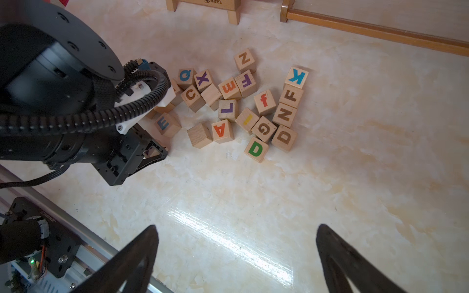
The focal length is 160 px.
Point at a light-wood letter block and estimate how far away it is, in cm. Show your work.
Location: (246, 120)
Endpoints: (242, 127), (254, 113)
Span in the image = sqrt((254 - 242)^2 + (127 - 113)^2) = 18 px
Physical span ≈ 3.0 cm
Distance = focal length * physical span / span in the image = 160 * 3.0 / 18 = 26.7 cm
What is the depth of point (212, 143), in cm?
30.3
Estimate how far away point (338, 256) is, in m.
0.08
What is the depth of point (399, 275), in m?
0.22
